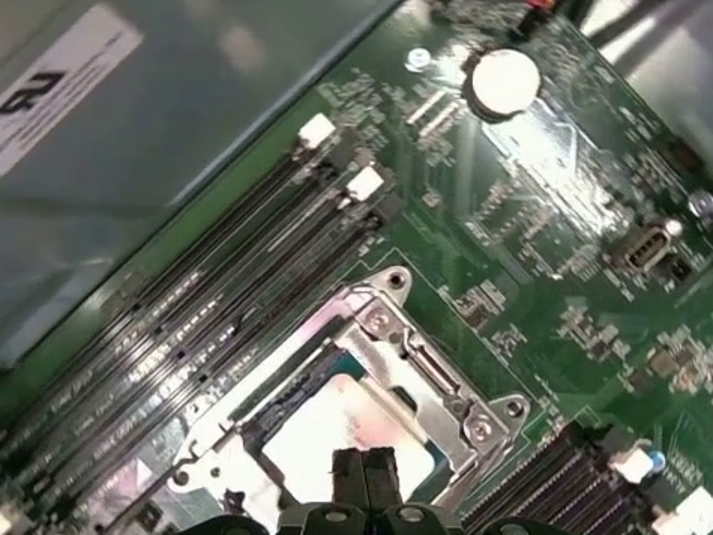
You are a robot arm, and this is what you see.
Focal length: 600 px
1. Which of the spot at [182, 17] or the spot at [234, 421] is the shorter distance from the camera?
spot at [182, 17]
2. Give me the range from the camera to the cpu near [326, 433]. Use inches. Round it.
7
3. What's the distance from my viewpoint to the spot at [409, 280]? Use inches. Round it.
7
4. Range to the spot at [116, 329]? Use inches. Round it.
7
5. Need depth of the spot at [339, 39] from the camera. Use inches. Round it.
7
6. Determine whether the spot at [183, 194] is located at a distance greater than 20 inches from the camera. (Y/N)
N
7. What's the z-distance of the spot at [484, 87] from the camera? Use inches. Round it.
7
